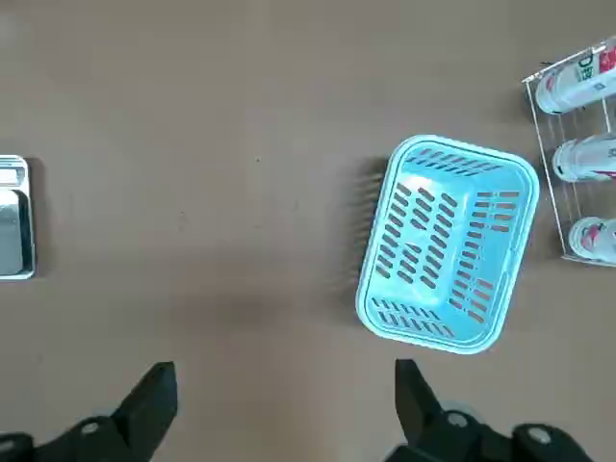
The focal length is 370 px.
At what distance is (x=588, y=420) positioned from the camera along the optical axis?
0.67 m

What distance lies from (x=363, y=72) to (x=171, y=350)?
1.883 ft

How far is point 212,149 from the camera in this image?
0.62 m

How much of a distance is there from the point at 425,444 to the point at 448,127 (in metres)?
0.61

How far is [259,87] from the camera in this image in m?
0.61

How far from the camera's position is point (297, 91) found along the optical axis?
60.9 cm

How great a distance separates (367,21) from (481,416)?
70.9 cm

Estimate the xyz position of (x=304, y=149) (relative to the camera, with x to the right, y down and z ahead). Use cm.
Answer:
(-0.8, -13.8, 61.8)

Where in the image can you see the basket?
(424,232)

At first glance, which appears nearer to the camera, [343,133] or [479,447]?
[479,447]

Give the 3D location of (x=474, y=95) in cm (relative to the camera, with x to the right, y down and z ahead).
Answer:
(27.2, -22.6, 61.2)

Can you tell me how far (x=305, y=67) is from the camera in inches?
23.84

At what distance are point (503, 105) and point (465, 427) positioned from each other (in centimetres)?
64.8

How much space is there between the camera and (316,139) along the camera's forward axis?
61.6 centimetres

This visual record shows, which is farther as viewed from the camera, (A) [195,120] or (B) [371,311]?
(A) [195,120]

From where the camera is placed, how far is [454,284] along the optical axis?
62.9 centimetres

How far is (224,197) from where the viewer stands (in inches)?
24.59

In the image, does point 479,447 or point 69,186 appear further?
point 69,186
